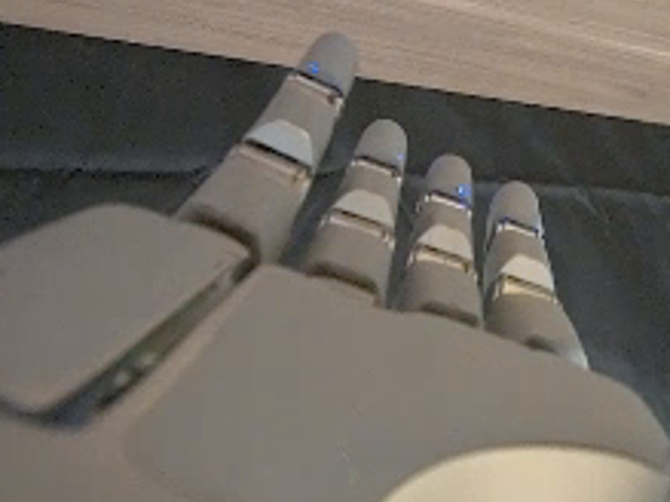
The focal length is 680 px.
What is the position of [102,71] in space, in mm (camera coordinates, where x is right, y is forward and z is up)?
(-146, 492, 112)

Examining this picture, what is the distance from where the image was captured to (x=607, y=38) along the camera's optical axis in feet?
1.343

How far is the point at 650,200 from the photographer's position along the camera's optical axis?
610mm

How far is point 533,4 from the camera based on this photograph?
36.6cm

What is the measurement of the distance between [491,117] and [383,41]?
15.6 centimetres

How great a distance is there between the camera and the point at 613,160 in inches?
23.65

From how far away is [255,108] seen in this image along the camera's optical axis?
1.690 feet

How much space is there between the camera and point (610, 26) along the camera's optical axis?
38.8 cm

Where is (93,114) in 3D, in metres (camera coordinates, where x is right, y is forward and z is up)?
(-0.149, 0.489, 0.085)

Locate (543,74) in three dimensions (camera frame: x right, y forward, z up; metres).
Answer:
(0.162, 0.500, 0.126)

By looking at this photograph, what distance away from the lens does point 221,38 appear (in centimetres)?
46.9

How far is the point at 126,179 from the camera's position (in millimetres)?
493

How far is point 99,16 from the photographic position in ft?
1.460
